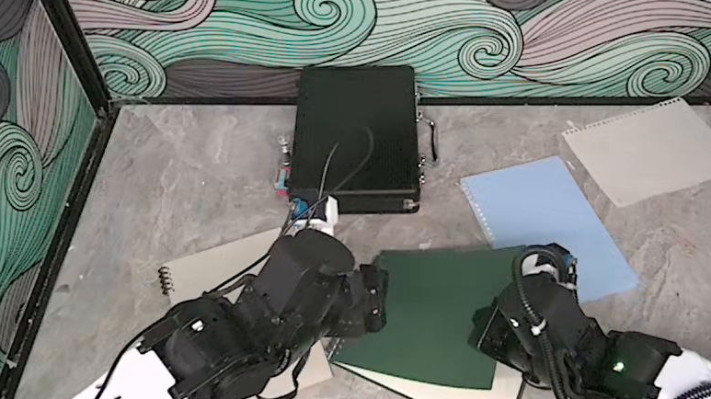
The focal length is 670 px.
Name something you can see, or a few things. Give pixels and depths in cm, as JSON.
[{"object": "torn lined paper page", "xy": [659, 149], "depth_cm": 116.8}, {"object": "black hard case", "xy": [358, 128], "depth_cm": 114.1}]
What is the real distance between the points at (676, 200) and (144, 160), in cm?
89.7
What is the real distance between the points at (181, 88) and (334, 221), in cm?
70.6
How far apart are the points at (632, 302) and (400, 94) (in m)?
0.517
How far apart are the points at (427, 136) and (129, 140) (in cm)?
52.9
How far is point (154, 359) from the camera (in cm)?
49.2
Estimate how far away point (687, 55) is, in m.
1.224
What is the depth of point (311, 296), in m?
0.544
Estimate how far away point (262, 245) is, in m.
1.037
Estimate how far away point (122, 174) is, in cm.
113.3
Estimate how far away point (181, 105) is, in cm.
124.7
